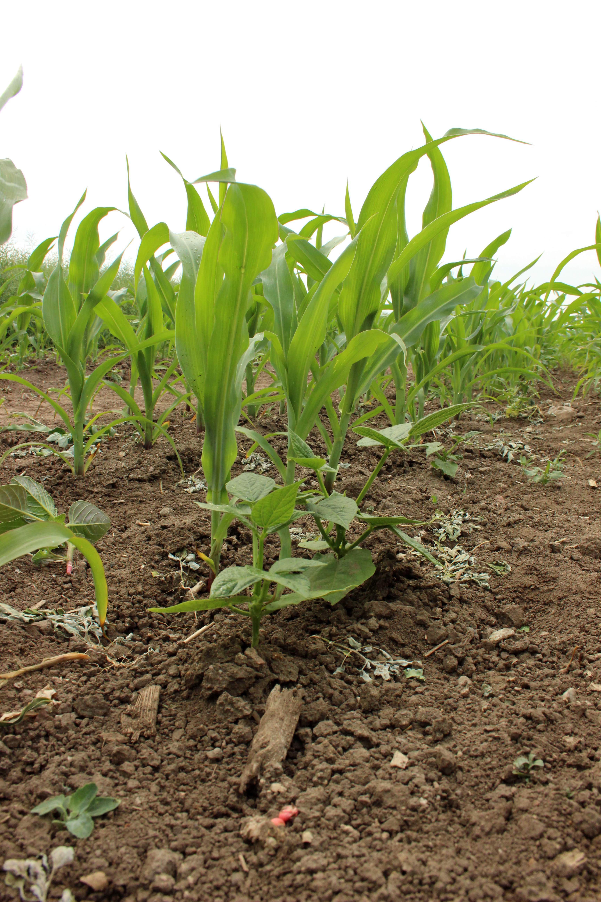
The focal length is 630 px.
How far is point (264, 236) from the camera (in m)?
0.435
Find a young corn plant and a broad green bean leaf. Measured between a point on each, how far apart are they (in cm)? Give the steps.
Young corn plant: at (221, 324), depth ≈ 46.7 cm
Broad green bean leaf: at (332, 578), depth ≈ 47.2 cm
Gap in the image plane ≈ 20.8 cm
Depth gap = 47.2 - 46.7 = 0.5 cm
Total distance = sqrt(gap in the image plane^2 + depth gap^2) = sqrt(20.8^2 + 0.5^2) = 20.8 cm
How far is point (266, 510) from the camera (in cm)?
39.5
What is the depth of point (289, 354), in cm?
50.7
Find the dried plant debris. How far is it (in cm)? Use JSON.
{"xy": [374, 661], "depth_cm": 46.0}
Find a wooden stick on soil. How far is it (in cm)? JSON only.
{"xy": [273, 732], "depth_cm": 39.0}
